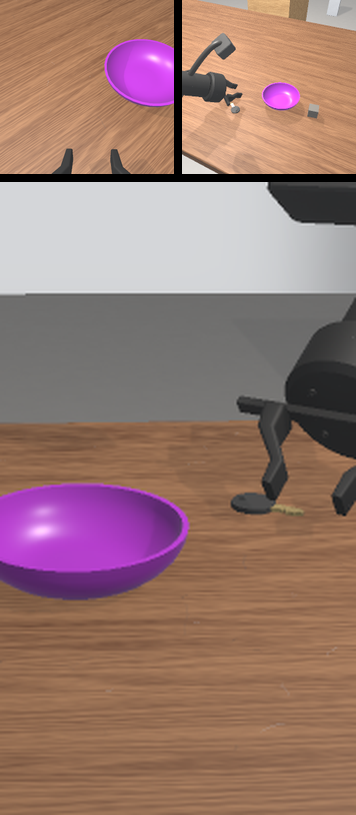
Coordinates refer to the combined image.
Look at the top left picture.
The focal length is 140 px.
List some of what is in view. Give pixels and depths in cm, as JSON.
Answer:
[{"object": "bowl", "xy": [149, 73], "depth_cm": 20.5}]

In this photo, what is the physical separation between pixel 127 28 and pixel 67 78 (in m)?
0.156

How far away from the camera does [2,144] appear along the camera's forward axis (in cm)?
16.6

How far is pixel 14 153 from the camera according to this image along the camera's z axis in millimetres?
160

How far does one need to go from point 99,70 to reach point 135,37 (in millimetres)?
101

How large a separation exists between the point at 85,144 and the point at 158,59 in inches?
6.31

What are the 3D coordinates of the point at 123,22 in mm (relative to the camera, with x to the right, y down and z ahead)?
(73, -129, 280)

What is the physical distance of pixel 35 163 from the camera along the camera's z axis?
153mm

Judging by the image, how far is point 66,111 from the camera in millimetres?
184

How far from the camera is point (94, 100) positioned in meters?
0.190

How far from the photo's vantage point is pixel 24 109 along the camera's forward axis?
18.9 centimetres

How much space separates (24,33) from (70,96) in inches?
6.97

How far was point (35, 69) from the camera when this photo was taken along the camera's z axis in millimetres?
226

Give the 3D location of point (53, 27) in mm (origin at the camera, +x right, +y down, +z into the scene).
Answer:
(-66, -119, 283)

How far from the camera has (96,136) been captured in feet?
0.540
